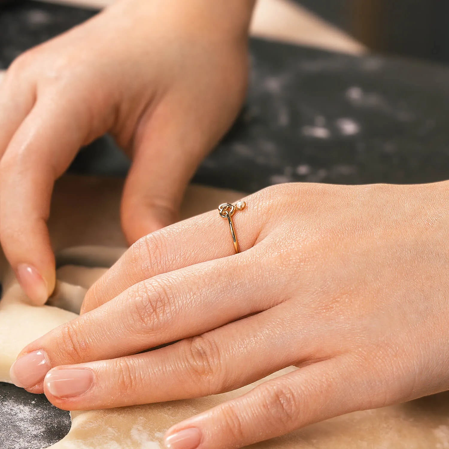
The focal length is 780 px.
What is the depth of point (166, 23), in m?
0.36
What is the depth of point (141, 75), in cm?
33.1
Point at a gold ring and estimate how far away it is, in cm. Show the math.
Position in the image: (228, 215)
Opposite edges: (228, 203), (236, 253)
Apparent size = sqrt((236 - 228)**2 + (253 - 203)**2) = 51 px
True size ~ 1.7 cm
Distance from the camera = focal length * true size / apparent size = 780 * 1.7 / 51 = 26.0 cm
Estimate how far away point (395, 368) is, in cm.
23.2
